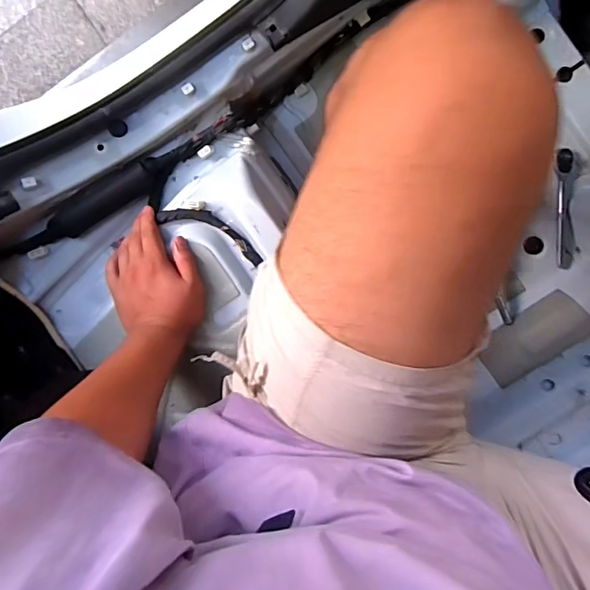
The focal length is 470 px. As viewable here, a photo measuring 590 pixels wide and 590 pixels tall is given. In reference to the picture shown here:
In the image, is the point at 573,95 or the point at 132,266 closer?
the point at 132,266

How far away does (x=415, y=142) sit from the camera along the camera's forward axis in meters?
0.23

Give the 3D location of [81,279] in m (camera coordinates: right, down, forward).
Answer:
(-0.292, -0.029, 0.653)

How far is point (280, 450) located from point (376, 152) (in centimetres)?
24.7

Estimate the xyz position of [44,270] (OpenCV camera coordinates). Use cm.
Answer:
(-33.7, -4.1, 63.9)

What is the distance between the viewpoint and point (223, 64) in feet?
1.98

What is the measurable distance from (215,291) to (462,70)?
1.463 ft

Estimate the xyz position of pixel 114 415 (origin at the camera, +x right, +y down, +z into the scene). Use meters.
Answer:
(-0.162, 0.101, 0.446)

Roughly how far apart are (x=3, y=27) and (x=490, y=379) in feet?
4.05

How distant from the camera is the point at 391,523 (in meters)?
0.34

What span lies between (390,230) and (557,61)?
62.5 centimetres

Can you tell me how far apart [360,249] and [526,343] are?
22.27 inches

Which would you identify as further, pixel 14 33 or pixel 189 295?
pixel 14 33

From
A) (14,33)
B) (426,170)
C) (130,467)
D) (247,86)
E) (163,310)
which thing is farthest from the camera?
(14,33)

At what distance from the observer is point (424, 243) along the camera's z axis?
0.26 meters

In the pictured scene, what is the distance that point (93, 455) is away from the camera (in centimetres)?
36.1

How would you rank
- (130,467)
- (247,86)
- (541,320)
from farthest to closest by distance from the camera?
(541,320)
(247,86)
(130,467)

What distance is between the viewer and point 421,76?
22.7 cm

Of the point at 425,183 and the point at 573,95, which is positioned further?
the point at 573,95

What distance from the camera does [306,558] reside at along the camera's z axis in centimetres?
27.5

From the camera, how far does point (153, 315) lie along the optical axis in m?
0.57

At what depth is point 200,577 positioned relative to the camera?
0.27m

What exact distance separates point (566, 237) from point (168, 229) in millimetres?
623
